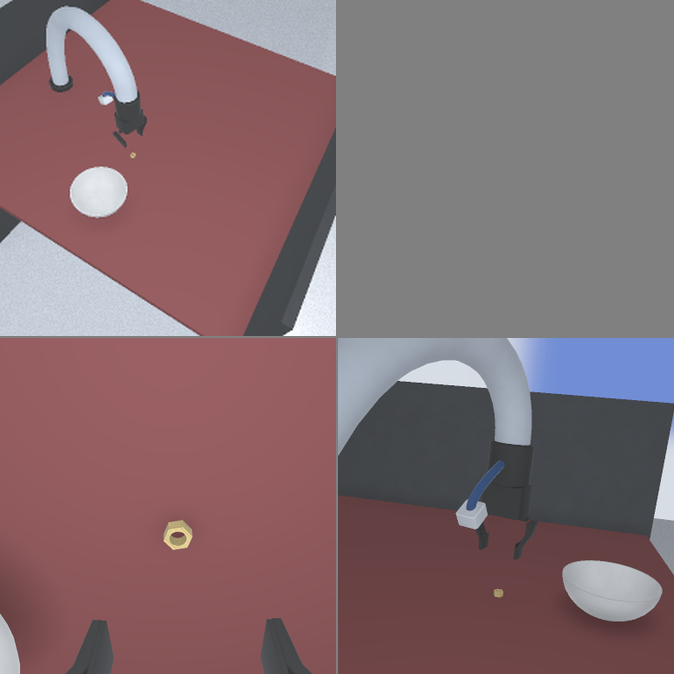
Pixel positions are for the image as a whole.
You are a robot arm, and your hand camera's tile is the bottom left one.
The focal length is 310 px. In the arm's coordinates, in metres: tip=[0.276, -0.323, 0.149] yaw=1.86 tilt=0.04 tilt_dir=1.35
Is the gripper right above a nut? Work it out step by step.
Nut: at (178, 541)
Spot straight below the gripper: (180, 524)
Error right in the picture ≈ -0.002 m
Error up in the picture ≈ -0.011 m
Picture right, in the arm's axes = (cos(yaw), sin(yaw)) = (cos(1.86), sin(1.86)) = (-0.285, 0.958)
Picture up, in the arm's axes = (-sin(yaw), cos(yaw)) = (-0.958, -0.285)
Move = error right × picture right + error up × picture up = -0.002 × (-0.285, 0.958) + (-0.011) × (-0.958, -0.285) = (0.011, 0.001) m
Target = tip + move = (0.276, -0.323) + (0.011, 0.001) = (0.287, -0.322) m
Length of the move = √(0.011² + 0.001²) = 0.011 m
Lined up (within 0.02 m)? 0.011 < 0.02, so yes
